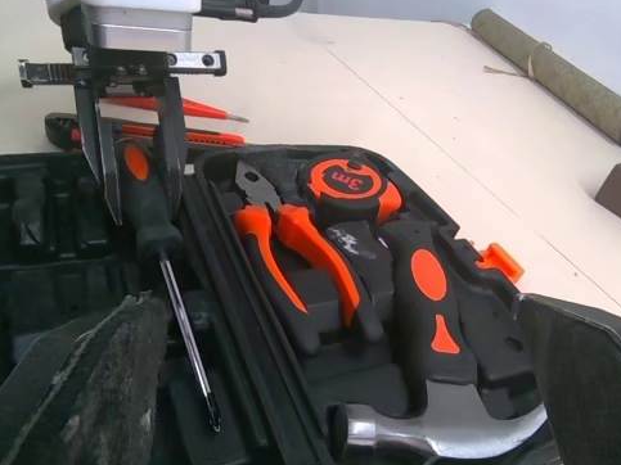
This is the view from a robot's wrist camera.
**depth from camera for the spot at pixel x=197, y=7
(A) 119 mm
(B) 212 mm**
(B)

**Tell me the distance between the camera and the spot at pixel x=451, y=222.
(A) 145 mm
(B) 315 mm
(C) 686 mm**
(B)

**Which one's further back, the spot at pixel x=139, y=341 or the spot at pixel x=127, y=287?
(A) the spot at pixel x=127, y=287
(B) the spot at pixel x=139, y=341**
(A)

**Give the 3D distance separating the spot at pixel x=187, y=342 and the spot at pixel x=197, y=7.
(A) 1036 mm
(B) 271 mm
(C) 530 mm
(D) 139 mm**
(D)

